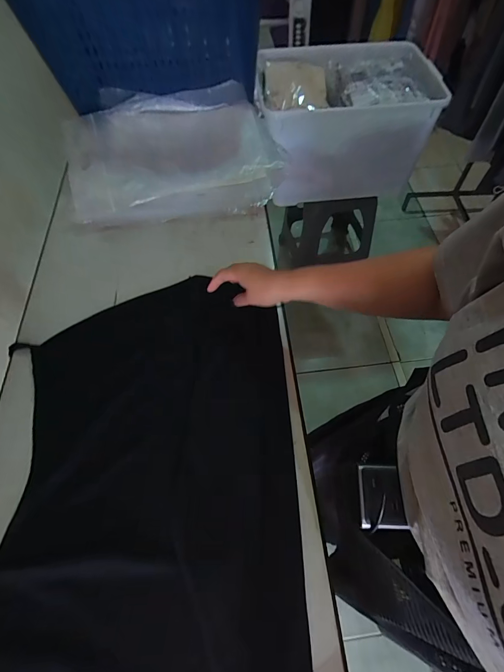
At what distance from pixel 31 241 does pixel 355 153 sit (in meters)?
1.19

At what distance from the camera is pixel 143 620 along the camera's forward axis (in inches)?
15.93

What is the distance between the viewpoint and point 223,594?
0.42 meters

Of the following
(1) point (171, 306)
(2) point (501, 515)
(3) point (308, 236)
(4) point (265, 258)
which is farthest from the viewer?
(3) point (308, 236)

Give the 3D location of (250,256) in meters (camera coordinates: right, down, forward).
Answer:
(0.000, -0.156, 0.656)

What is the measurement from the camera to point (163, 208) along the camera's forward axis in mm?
688

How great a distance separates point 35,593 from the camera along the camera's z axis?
0.41 m

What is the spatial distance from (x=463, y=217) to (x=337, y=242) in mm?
747

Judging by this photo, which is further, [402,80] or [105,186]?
[402,80]

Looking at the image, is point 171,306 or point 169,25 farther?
point 169,25

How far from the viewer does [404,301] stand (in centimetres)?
41.5

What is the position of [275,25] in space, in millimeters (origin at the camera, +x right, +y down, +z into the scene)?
(119, -1450, 1543)

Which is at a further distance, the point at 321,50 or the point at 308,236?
the point at 308,236

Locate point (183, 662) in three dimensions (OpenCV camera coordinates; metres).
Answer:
(-0.074, 0.364, 0.381)

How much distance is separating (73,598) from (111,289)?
450 mm

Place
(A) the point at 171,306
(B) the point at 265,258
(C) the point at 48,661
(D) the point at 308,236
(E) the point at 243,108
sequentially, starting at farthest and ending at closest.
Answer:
(D) the point at 308,236
(E) the point at 243,108
(B) the point at 265,258
(A) the point at 171,306
(C) the point at 48,661

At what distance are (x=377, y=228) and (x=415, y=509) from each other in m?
1.67

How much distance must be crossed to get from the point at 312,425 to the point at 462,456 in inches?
35.13

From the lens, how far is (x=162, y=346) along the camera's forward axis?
53.6 centimetres

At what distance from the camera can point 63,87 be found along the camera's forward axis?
762mm

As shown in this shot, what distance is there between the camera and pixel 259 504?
1.563 ft

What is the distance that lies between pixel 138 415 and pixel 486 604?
1.382 ft

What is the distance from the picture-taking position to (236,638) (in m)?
0.39
